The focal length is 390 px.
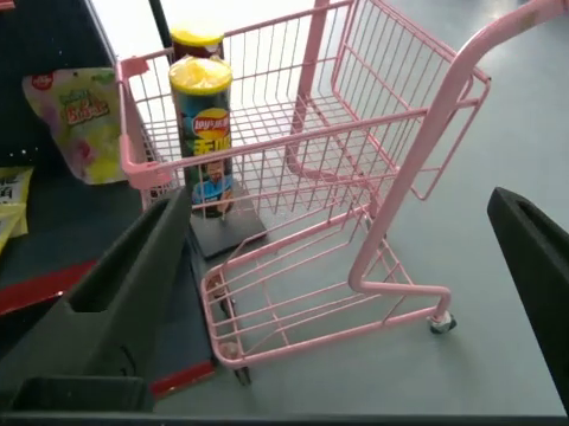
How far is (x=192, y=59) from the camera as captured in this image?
440 mm

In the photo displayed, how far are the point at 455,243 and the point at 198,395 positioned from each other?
923 mm

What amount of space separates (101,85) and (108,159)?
0.431ft

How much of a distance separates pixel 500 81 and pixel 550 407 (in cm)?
159.3

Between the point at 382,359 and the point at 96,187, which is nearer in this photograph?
the point at 96,187

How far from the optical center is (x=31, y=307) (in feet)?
2.265

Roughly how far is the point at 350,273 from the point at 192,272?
0.555 m

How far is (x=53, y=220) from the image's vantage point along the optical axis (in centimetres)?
72.3

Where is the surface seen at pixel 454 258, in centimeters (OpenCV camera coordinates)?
(55.8, 15.1, 125.0)

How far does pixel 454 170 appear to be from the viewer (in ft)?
4.922

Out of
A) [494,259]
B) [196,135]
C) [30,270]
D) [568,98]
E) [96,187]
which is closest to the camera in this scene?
[196,135]

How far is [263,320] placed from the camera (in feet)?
3.625

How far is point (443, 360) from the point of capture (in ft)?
3.427

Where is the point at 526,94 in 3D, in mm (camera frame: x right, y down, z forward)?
(1191, -586, 1844)

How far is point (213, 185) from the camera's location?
526 mm

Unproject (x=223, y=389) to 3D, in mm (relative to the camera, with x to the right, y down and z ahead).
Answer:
(-157, 458, 1012)

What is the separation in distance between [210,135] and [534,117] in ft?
5.878

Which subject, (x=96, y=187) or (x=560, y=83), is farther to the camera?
(x=560, y=83)

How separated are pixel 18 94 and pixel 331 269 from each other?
2.930 ft

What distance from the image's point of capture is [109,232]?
2.293 feet

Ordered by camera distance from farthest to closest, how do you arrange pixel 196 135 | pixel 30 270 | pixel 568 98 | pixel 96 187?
pixel 568 98, pixel 96 187, pixel 30 270, pixel 196 135

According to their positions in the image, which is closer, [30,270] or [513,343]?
[30,270]

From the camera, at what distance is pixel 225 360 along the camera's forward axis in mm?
929
